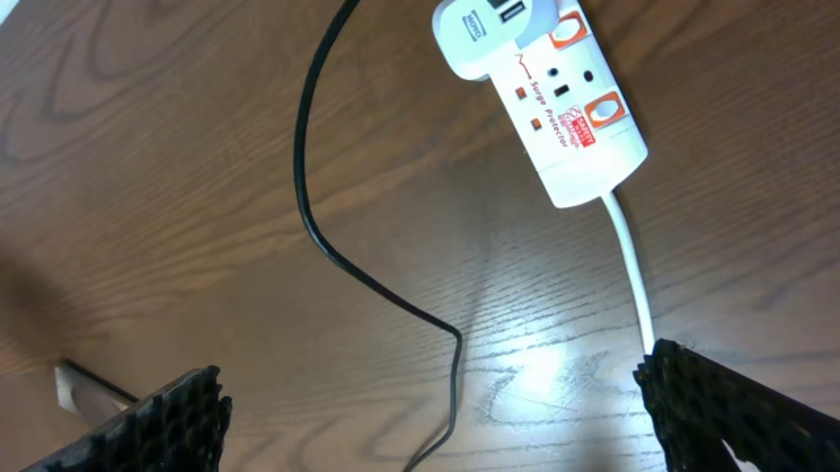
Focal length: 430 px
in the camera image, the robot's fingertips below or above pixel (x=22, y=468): Above.
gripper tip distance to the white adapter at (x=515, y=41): 0.208 m.
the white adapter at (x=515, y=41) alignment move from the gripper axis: 0.054 m right, 0.071 m up.
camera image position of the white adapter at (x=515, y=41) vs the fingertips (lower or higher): Higher.
